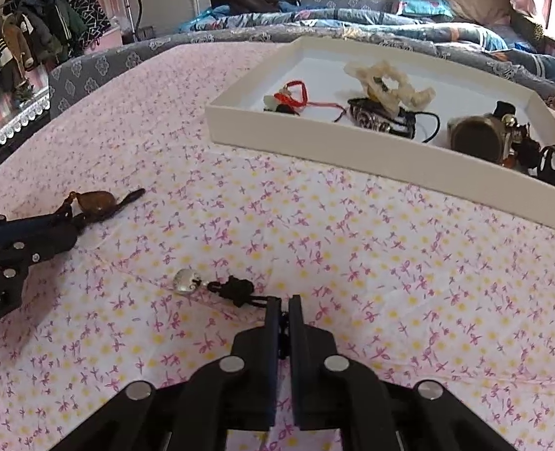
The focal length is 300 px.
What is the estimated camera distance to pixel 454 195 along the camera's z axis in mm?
185

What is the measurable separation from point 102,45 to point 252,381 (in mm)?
3155

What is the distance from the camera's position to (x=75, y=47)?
1901 millimetres

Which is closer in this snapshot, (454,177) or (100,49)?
(454,177)

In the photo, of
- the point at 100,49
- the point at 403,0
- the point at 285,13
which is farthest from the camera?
the point at 100,49

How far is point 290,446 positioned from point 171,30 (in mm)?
3589

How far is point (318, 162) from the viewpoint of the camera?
21.5 cm

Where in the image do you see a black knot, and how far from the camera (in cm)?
[233, 288], 14.5 cm

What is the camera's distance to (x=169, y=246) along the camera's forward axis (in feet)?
0.557

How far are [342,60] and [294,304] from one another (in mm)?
363

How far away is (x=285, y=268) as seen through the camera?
15.6cm

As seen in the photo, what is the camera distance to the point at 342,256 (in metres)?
0.159

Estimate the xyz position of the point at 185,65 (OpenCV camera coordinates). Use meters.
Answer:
(-0.143, -0.248, 0.409)

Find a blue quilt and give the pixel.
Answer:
(379, 20)

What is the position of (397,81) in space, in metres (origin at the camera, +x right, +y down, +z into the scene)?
(0.123, -0.147, 0.269)

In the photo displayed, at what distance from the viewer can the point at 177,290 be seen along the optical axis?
0.150 metres

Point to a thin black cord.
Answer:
(256, 299)

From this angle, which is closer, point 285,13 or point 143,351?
point 143,351

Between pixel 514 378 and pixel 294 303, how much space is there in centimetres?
11.9

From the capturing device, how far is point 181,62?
425 millimetres
